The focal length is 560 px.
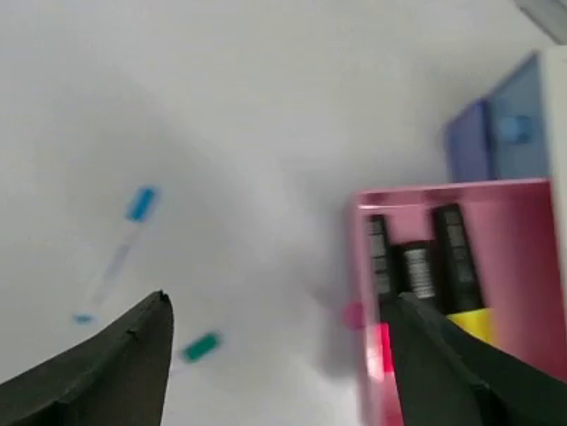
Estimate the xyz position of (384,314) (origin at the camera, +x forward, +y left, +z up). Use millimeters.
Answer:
(355, -65, -65)

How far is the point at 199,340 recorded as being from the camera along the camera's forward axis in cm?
45.2

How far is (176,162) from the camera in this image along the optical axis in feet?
1.543

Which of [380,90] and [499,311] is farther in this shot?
[380,90]

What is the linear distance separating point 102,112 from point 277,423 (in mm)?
296

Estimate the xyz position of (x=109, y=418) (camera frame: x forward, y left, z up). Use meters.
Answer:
(0.095, 0.030, -0.035)

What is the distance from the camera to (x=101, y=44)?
48.1 centimetres

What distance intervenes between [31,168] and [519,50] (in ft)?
1.412

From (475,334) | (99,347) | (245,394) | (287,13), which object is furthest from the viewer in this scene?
(287,13)

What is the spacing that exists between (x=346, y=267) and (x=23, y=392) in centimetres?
39.1

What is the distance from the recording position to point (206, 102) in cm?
47.7

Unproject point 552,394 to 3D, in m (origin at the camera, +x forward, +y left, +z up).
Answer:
(0.079, -0.039, -0.026)

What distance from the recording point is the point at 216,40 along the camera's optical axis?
1.584 feet

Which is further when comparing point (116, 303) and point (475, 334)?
point (116, 303)

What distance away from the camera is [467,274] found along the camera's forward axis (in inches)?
14.31

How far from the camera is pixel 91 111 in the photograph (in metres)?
0.474

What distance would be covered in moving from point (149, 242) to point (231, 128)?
11.7 cm

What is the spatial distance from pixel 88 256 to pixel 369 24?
0.309m

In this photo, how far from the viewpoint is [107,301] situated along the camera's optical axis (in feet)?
1.498

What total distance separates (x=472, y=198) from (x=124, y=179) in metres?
0.278

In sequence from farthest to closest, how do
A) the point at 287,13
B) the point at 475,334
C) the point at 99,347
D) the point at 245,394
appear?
the point at 287,13, the point at 245,394, the point at 475,334, the point at 99,347

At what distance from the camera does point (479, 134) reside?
399 mm
